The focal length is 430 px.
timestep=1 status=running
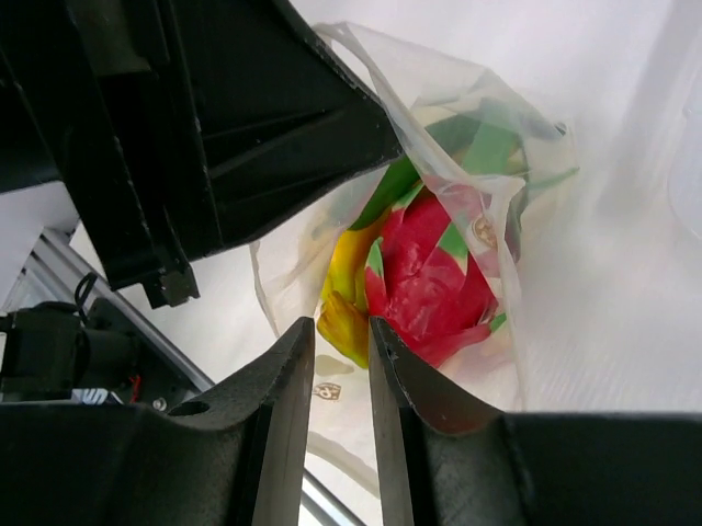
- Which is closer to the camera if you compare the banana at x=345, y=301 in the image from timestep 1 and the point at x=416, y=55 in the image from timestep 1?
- Closer: the banana at x=345, y=301 in the image from timestep 1
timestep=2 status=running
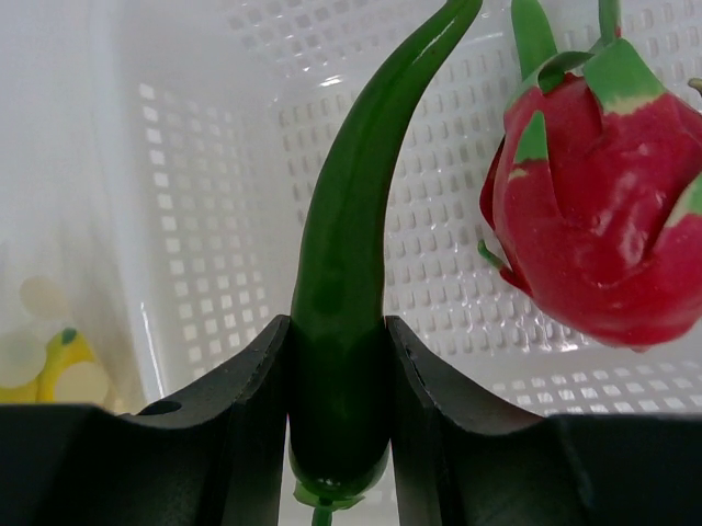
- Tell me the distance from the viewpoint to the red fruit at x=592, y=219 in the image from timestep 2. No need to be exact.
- Looks like 6 inches.
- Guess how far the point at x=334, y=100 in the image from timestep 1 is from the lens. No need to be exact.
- That's 5 inches.
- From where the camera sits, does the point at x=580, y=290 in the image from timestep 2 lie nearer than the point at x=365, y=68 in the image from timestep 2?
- Yes
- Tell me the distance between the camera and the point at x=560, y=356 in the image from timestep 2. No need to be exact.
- Somewhere near 10 inches.
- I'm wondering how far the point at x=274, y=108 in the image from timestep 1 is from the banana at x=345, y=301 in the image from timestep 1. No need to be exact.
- 7 inches or so.
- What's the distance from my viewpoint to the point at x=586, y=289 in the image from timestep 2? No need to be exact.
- Approximately 6 inches.
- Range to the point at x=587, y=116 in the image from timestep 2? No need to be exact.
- It's 6 inches away.
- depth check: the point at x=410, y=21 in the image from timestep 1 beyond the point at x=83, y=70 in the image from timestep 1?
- Yes
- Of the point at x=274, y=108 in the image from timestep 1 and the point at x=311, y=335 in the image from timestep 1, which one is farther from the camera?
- The point at x=311, y=335 in the image from timestep 1, by depth.
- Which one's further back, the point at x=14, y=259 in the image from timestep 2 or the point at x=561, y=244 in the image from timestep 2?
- The point at x=14, y=259 in the image from timestep 2, it's more distant.
